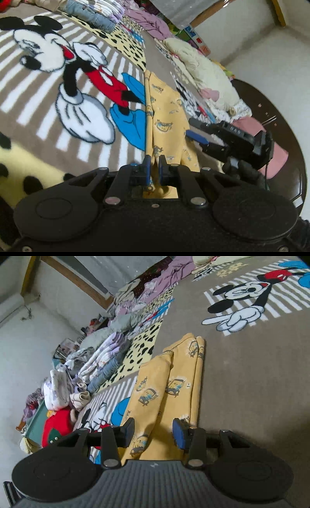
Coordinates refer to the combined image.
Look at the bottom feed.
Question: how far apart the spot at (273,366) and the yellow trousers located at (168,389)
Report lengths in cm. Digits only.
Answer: 15

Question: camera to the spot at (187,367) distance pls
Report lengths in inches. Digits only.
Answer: 8

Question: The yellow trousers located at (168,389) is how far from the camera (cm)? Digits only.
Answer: 22

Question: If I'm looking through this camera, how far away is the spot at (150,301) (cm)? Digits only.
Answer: 106

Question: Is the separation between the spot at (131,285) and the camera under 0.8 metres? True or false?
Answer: False.

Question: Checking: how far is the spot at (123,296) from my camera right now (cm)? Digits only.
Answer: 126

